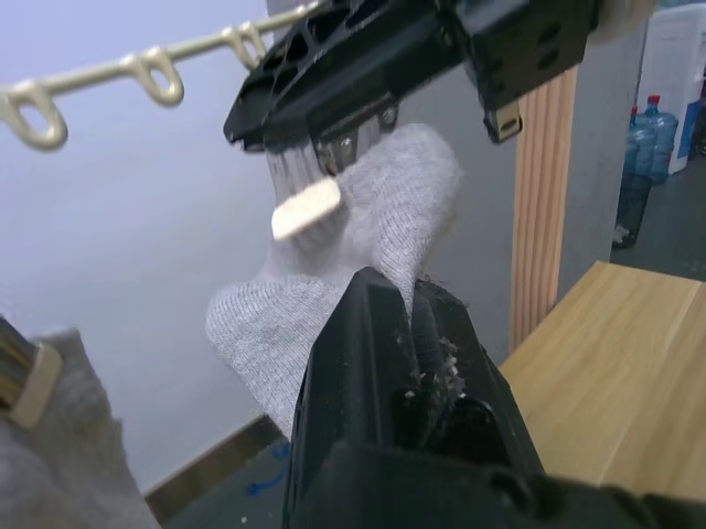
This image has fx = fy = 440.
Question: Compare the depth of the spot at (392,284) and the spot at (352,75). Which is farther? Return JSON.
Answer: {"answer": "spot at (352,75)"}

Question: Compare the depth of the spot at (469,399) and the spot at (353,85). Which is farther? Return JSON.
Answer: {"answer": "spot at (353,85)"}

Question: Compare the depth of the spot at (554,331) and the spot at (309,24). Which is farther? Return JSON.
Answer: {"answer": "spot at (554,331)"}

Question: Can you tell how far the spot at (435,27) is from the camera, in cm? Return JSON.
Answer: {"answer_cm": 10.6}

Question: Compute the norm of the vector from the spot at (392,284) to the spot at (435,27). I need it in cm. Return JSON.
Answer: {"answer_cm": 6.8}

